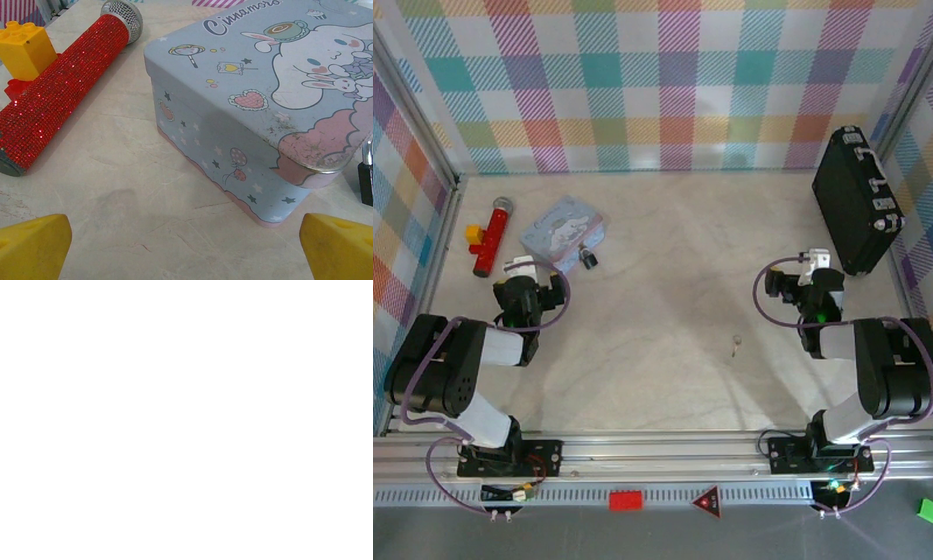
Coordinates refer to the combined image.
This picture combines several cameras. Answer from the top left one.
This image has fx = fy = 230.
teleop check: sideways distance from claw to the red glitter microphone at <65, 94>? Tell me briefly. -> Roughly 3.9 in left for the red glitter microphone at <65, 94>.
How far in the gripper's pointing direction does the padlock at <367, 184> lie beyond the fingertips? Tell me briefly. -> 2.0 in more.
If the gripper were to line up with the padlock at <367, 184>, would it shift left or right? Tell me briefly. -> Right, no doubt.
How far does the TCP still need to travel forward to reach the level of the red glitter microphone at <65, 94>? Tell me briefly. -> Something like 4.7 in.
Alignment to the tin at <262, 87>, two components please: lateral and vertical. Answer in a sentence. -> Shift 1.6 in right and 1.8 in up.
